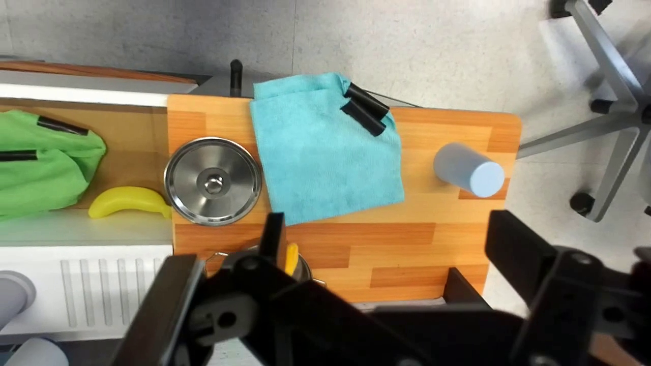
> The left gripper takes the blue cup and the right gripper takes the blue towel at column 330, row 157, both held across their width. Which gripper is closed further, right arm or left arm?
left arm
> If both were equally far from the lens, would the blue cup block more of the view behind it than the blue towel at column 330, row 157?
no
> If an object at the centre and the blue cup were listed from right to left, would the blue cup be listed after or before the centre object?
before
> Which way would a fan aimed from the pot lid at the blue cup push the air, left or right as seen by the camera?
right
